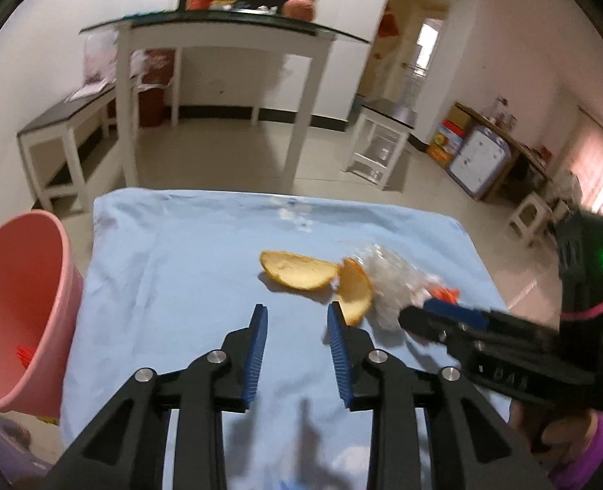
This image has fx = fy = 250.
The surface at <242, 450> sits 11.8 centimetres from the camera.
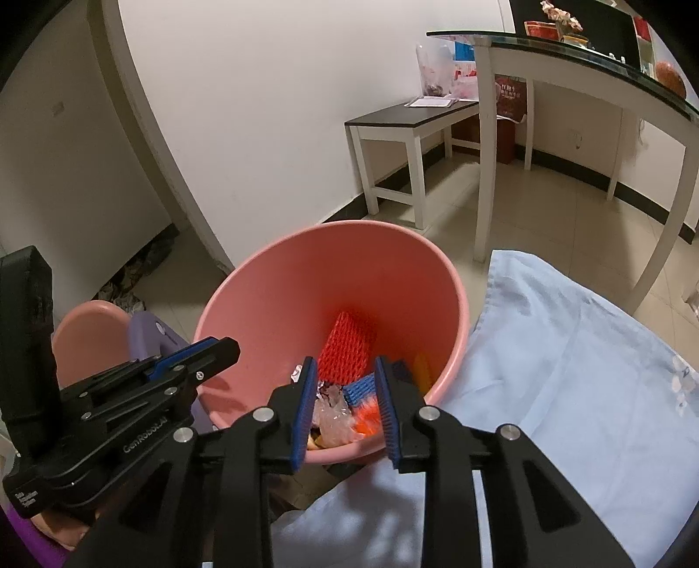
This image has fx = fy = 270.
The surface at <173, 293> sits 120.6 centimetres from the camera.
